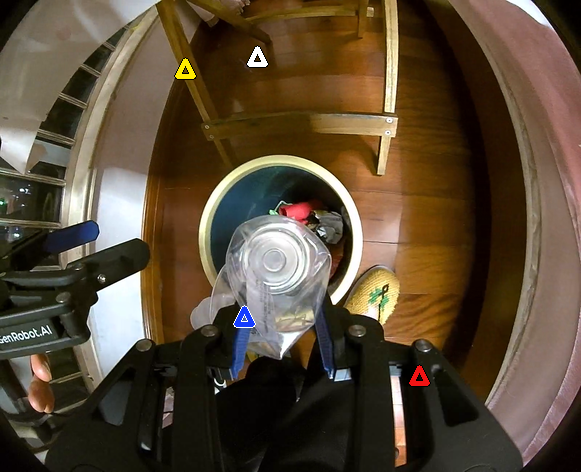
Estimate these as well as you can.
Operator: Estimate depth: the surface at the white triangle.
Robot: 62 cm
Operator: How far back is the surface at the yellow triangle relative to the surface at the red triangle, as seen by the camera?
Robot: 28 cm
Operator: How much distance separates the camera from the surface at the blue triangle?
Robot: 10 cm
